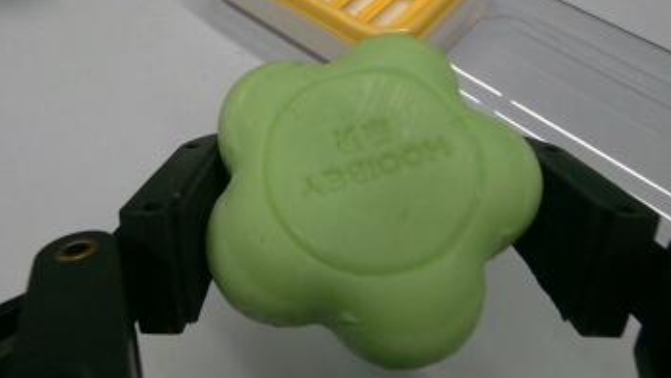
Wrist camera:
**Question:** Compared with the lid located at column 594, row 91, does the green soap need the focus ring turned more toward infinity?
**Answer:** No

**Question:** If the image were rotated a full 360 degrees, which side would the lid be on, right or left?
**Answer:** Right

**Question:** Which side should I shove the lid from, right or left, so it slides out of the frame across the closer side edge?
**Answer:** Left

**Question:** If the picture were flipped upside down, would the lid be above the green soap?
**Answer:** No

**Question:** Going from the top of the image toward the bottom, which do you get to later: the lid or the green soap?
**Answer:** The green soap

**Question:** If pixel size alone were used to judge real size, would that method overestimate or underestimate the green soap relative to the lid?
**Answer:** Overestimate

